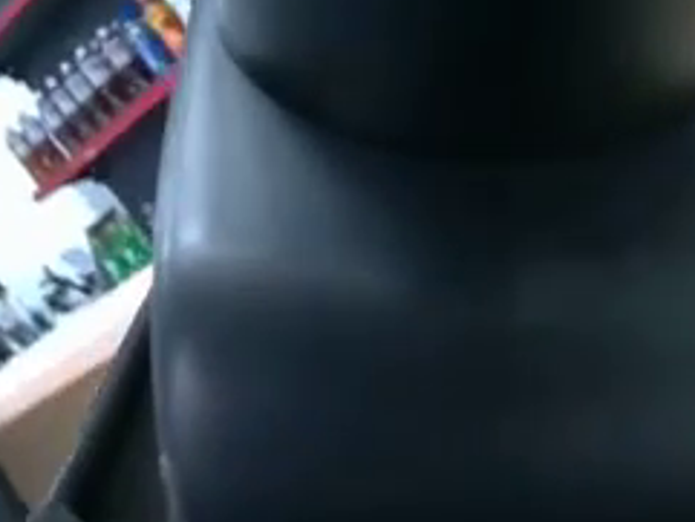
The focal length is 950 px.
Camera distance of the point at (589,488)?
A. 108 millimetres B. 49 millimetres
Answer: B
Tell me how far it is between the point at (661,93) and the point at (128,148).
A. 1342 millimetres B. 2227 millimetres C. 488 millimetres D. 809 millimetres
Answer: B
Is the gap between the camera and the point at (12,12) smaller than 1000 millimetres?
A. Yes B. No
Answer: B
How far into the scene is the point at (408,361), counting from the camera?
A. 48 millimetres B. 22 millimetres C. 5 millimetres D. 11 millimetres
Answer: A
Which object lies further away from the lens, the point at (128,148) or the point at (454,246)?
A. the point at (128,148) B. the point at (454,246)
Answer: A
Depth to the point at (592,462), please.
A. 23 millimetres B. 49 millimetres
Answer: B
Need depth of the point at (661,93) from the camera.
A. 194 millimetres B. 52 millimetres C. 27 millimetres D. 101 millimetres
Answer: B
